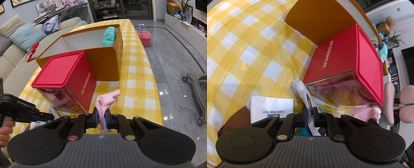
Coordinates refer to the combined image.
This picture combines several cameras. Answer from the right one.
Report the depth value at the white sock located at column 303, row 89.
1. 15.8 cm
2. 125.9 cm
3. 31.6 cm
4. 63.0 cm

1. 15.8 cm

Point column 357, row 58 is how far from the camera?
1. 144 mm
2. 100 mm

2. 100 mm

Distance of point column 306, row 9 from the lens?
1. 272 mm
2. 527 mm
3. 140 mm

3. 140 mm

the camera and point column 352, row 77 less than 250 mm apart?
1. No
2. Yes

2. Yes

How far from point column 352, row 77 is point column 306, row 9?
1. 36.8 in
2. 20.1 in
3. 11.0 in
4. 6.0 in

4. 6.0 in

